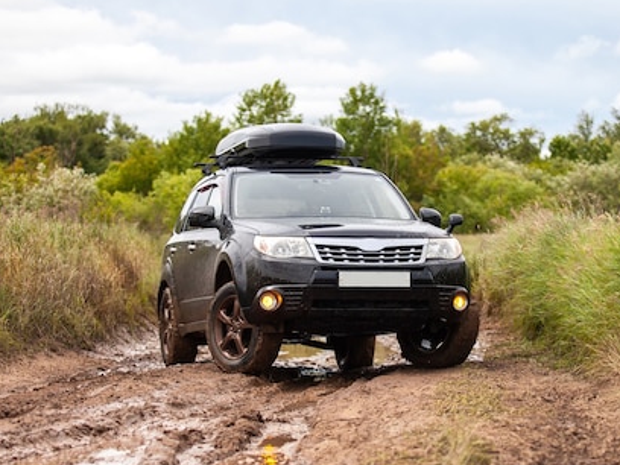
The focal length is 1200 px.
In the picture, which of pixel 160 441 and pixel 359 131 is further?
pixel 359 131

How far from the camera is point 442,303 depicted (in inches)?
391

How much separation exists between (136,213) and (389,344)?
21475 mm

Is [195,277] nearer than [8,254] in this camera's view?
Yes

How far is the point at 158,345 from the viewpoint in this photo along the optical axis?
16.3 metres

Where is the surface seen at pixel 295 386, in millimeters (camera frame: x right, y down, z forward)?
(-122, 1307, 10196)

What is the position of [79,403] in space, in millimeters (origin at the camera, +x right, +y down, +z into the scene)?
(-1765, 1312, 9299)

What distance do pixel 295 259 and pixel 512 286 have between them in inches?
253

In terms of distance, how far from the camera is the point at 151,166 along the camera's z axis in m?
70.7

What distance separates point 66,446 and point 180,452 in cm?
76

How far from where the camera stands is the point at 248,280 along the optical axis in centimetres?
980

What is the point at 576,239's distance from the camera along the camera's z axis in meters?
12.6

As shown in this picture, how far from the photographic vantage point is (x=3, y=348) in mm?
12751

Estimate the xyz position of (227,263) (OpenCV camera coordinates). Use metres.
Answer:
(-0.72, 0.27, 10.48)

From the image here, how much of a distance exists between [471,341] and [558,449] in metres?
3.48

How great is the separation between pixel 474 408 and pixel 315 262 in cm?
232

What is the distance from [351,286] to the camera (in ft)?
31.5

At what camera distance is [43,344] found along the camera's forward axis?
45.5 ft

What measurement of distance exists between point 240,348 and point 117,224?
1389 centimetres

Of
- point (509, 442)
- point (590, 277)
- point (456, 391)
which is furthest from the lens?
point (590, 277)

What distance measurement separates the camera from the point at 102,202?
97.8 feet

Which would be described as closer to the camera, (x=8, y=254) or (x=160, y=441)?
(x=160, y=441)

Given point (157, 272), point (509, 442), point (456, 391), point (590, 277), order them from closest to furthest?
point (509, 442) → point (456, 391) → point (590, 277) → point (157, 272)
